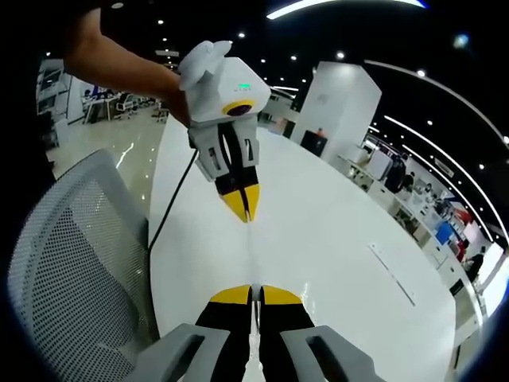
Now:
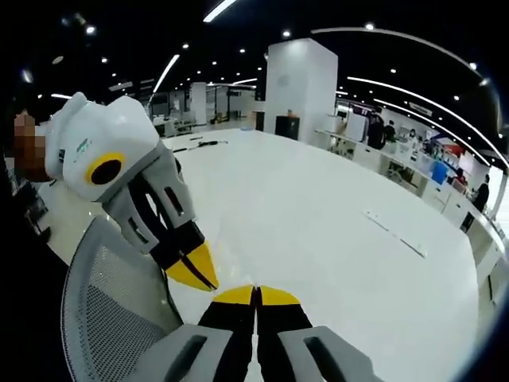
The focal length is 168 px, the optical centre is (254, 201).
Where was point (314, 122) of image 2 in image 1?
[340, 147]
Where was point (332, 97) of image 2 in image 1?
[364, 130]
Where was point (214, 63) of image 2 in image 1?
[262, 61]
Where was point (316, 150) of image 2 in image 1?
[337, 173]
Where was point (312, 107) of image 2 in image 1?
[342, 133]
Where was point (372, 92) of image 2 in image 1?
[403, 138]
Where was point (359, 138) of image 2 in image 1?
[377, 177]
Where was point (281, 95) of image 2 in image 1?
[317, 112]
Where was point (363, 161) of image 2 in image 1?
[376, 199]
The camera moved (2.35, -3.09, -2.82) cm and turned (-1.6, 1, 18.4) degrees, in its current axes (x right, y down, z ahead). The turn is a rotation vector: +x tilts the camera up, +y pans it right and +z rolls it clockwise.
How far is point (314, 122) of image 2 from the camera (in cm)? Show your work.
Match in image 1: (340, 147)
Lens distortion: too large to triangulate
Estimated depth ≈ 237.6 cm
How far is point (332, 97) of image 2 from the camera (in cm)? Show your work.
Match in image 1: (364, 130)
Lens distortion: too large to triangulate
Estimated depth ≈ 227.8 cm
